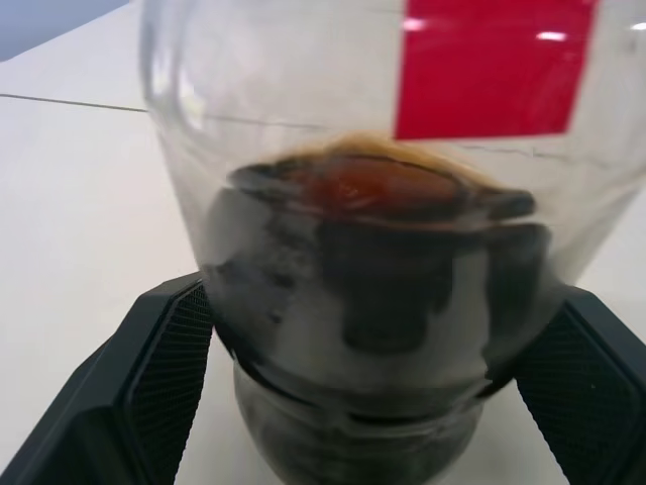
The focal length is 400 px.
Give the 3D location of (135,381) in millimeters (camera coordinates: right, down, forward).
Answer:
(-28, 21, 59)

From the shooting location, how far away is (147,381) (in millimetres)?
61

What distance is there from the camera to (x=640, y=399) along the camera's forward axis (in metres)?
0.059

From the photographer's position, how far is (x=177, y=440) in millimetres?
69

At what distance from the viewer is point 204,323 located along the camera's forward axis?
0.266 ft

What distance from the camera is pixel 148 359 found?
62 mm

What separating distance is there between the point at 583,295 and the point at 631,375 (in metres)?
0.019

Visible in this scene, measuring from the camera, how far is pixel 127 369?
0.194ft

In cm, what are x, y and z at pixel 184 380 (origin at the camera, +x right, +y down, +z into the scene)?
(-2.6, 2.5, 7.3)

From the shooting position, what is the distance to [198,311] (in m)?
0.079

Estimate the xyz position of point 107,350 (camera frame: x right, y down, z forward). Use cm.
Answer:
(-3.4, 1.7, 6.2)

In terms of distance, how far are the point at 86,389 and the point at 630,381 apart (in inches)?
3.21

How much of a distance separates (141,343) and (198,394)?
0.069 feet

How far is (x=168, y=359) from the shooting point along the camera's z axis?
0.222 feet

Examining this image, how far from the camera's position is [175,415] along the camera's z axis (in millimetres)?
69
